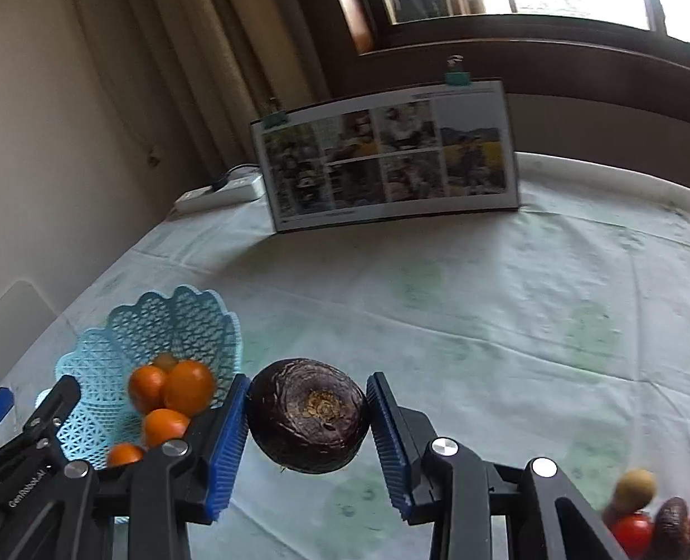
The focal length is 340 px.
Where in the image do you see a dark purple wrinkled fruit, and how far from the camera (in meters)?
(306, 415), 0.096 meters

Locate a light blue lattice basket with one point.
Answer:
[200, 323]

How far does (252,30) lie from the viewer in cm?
62.5

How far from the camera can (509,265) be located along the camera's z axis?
0.914ft

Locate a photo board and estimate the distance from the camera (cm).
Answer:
(390,158), 35.8 cm

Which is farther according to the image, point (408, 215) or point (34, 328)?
point (34, 328)

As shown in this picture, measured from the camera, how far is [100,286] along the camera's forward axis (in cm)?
47.1

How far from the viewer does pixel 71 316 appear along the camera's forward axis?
1.379ft

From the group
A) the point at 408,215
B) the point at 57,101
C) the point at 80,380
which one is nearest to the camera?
the point at 80,380

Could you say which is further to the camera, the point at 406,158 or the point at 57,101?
the point at 57,101

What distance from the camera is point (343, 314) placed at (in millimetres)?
285

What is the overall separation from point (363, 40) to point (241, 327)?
75.2 cm

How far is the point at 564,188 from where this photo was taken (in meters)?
0.346

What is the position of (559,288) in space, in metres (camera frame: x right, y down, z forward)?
(0.179, 0.005, 0.244)

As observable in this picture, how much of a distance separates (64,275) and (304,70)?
802mm

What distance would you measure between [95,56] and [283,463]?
1.026 metres

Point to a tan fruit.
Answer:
(635,487)

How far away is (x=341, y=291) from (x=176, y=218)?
0.452 meters

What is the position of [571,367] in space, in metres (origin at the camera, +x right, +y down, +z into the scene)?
(0.154, 0.056, 0.189)

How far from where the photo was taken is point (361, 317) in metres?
0.278

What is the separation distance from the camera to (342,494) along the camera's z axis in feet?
0.548
